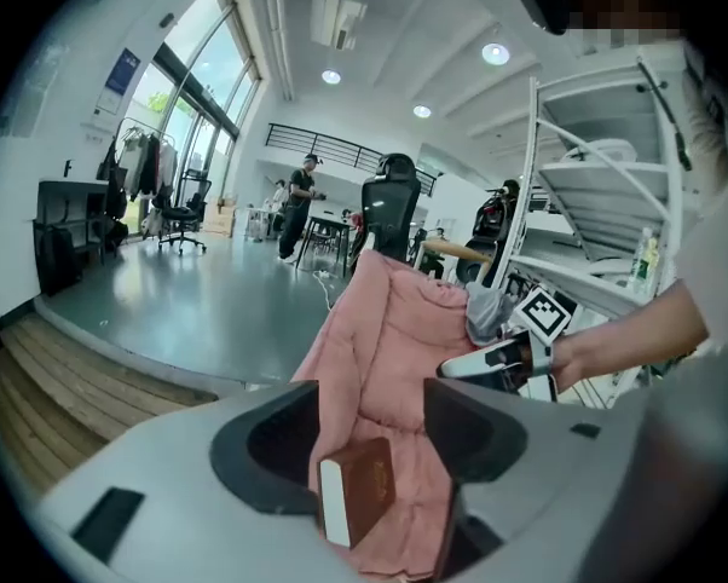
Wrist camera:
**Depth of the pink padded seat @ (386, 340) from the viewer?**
about 55.8 cm

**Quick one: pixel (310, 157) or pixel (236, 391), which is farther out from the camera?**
pixel (310, 157)

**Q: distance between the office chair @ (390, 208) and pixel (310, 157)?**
about 205.4 cm

